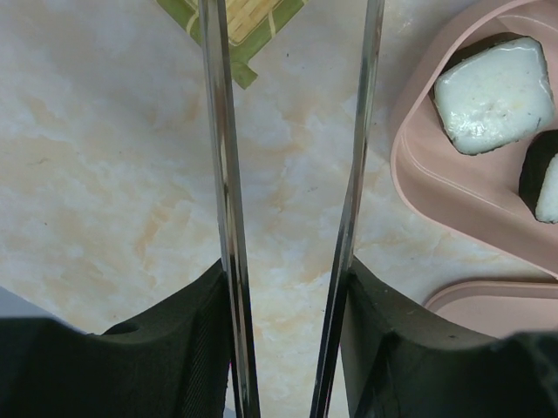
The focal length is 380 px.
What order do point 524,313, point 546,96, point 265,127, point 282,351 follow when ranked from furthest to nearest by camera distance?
point 282,351 → point 524,313 → point 265,127 → point 546,96

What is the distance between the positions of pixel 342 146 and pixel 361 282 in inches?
4.68

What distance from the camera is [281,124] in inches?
8.22

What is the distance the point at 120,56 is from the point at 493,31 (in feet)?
0.60

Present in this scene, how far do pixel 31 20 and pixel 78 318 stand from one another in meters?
0.24

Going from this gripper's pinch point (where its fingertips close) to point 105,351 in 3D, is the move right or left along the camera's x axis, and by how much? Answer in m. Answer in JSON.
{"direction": "left", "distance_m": 0.023}

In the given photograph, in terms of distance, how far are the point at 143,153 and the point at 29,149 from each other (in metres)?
0.08

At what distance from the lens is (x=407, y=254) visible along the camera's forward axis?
24.0 centimetres

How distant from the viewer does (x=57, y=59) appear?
210 mm

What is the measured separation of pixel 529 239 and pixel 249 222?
16.1 centimetres

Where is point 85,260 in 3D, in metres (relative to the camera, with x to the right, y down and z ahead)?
(-0.148, 0.040, 0.291)

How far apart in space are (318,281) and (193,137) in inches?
5.05

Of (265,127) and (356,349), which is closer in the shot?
(356,349)

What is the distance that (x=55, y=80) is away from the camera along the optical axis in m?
0.22

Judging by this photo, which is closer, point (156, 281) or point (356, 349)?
point (356, 349)

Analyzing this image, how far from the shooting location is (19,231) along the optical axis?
28.6cm

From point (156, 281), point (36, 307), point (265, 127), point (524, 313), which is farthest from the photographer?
point (36, 307)

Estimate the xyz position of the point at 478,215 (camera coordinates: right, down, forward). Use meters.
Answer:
(0.108, 0.003, 0.200)

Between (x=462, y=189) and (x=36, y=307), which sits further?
(x=36, y=307)

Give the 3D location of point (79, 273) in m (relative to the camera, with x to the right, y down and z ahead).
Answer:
(-0.157, 0.051, 0.300)

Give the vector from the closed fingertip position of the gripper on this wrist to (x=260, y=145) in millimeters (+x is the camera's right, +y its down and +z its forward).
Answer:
(-15, -56, 68)

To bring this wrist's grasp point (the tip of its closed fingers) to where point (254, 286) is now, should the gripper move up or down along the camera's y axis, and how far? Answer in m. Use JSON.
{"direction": "down", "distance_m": 0.037}

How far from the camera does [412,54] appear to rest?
17.9cm

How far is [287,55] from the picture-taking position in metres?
0.19

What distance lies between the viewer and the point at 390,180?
21.5 cm

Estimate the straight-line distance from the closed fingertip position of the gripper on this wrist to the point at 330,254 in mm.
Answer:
106

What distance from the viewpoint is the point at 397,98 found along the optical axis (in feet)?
0.63
